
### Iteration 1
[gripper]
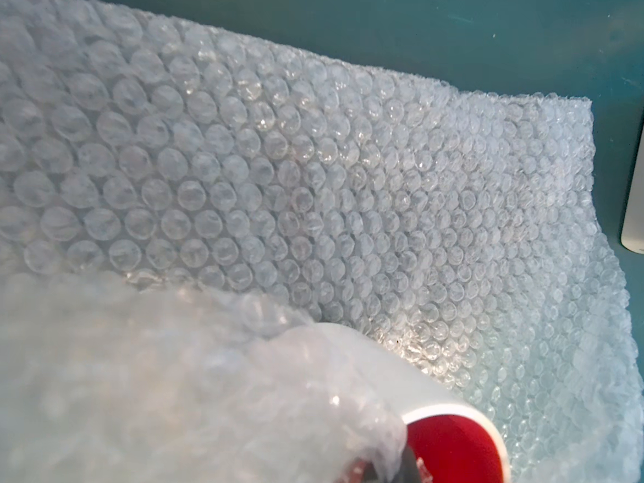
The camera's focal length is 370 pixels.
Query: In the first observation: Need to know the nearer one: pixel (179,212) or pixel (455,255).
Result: pixel (179,212)

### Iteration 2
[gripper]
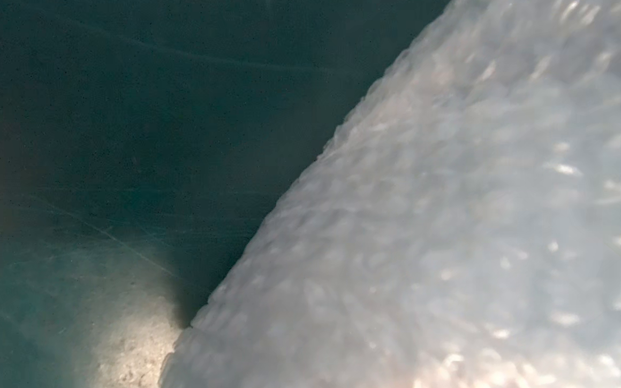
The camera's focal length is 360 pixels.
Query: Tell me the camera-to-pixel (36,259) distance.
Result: ~10.5 cm
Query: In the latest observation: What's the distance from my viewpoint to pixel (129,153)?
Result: ~11.0 cm

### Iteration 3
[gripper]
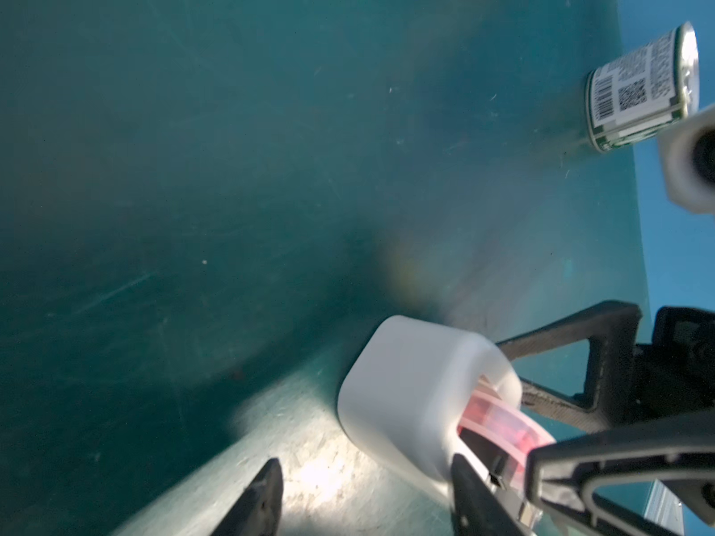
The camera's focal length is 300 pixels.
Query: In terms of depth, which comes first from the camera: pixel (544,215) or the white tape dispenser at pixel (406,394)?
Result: the white tape dispenser at pixel (406,394)
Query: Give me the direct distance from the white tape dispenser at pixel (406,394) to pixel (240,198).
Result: ~8.5 cm
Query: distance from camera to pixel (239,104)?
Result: ~10.3 cm

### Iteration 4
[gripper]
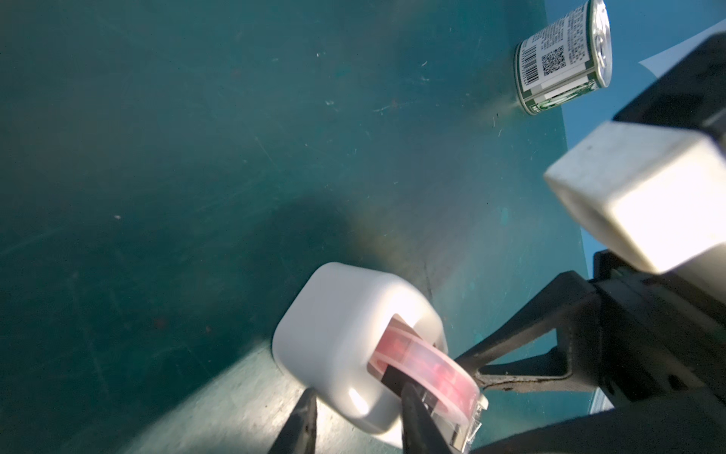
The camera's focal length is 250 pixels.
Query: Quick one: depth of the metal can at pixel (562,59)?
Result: ~22.8 cm
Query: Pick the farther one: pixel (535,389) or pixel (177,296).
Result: pixel (535,389)
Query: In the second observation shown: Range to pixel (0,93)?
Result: ~9.2 cm
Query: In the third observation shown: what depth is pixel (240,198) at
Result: ~10.3 cm
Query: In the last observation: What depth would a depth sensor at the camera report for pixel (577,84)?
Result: ~23.2 cm
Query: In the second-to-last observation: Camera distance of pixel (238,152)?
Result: ~10.3 cm
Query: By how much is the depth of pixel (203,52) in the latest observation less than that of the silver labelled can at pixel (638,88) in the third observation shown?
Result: 13.3 cm
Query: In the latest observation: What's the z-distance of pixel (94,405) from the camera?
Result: ~8.0 cm
